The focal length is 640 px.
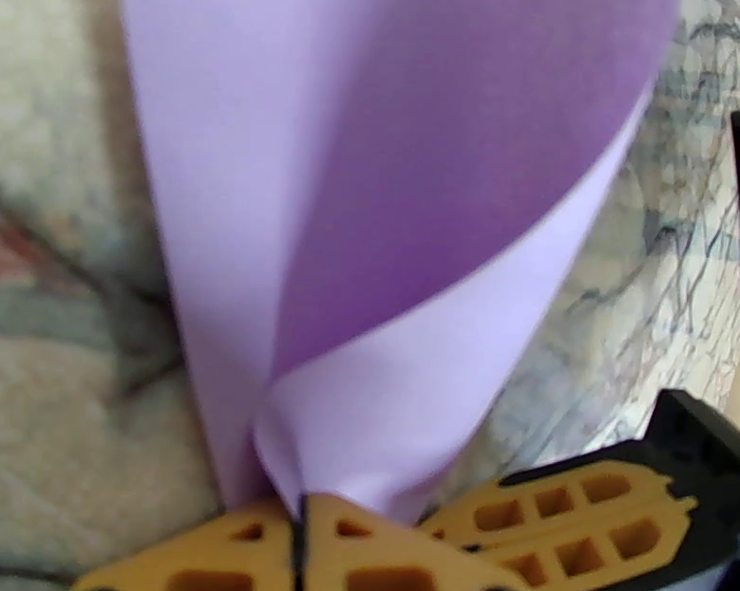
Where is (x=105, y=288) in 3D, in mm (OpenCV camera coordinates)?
(-29, 0, 66)

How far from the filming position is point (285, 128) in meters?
0.070

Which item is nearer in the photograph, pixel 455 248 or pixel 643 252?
pixel 455 248

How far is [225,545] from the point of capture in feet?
0.250

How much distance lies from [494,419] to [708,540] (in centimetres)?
6.1

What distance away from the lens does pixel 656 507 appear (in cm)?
11.0

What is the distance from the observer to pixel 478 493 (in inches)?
5.15

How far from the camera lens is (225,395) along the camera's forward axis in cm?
7.9

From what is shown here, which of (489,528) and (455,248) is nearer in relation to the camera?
(455,248)

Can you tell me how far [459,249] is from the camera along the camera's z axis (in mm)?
86

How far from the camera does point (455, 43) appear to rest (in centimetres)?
7.7

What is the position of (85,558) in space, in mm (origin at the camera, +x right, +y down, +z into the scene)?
(-36, 37, 73)

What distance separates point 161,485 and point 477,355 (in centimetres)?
4.9

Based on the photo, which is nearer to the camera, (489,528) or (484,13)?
(484,13)

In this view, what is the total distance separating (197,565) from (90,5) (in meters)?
0.066

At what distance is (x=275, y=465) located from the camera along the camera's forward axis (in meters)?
0.085

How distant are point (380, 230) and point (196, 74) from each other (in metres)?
0.031

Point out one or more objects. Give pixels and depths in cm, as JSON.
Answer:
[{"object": "paper plane", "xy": [365, 165], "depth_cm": 7.8}]
